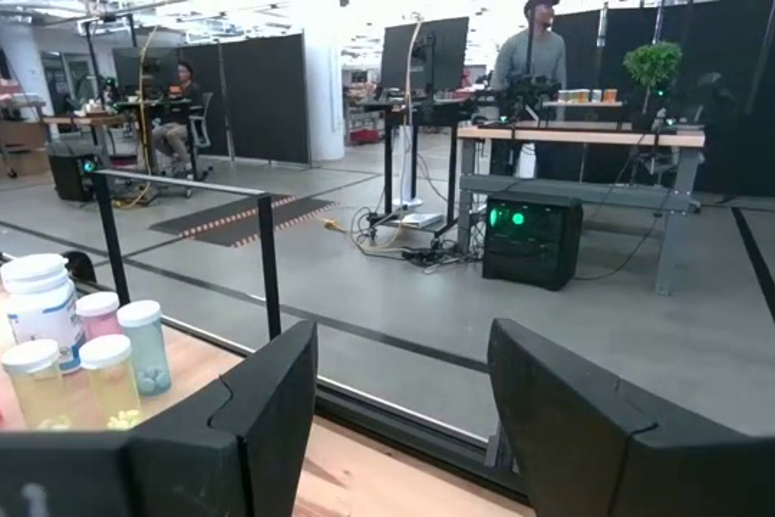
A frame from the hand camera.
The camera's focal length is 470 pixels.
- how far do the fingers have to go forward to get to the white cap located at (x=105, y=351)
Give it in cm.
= 13
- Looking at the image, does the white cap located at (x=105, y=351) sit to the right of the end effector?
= Nope
